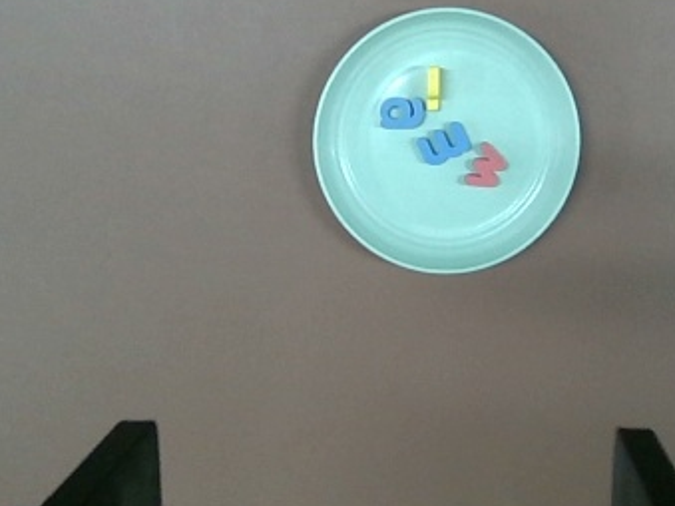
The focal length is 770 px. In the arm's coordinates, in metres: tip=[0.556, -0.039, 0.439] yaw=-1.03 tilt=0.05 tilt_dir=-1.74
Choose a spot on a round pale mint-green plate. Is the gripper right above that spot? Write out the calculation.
Round pale mint-green plate: pixel (411, 210)
Spot straight below the gripper: (403, 187)
Error right in the image ≈ 0.006 m
Error up in the image ≈ -0.019 m
Image right, in the arm's axes = (cos(yaw), sin(yaw)) = (cos(-1.03), sin(-1.03)) = (0.515, -0.857)
Image up, in the arm's axes = (-sin(yaw), cos(yaw)) = (0.857, 0.515)
Move = error right * image right + error up * image up = 0.006 * (0.515, -0.857) + (-0.019) * (0.857, 0.515) = (-0.013, -0.015) m
Goal = tip + move = (0.556, -0.039) + (-0.013, -0.015) = (0.543, -0.054) m
Length of the move = sqrt((-0.013)^2 + (-0.015)^2) = 0.01985 m
Lined up (within 0.02 m)? 0.01985 < 0.02, so yes
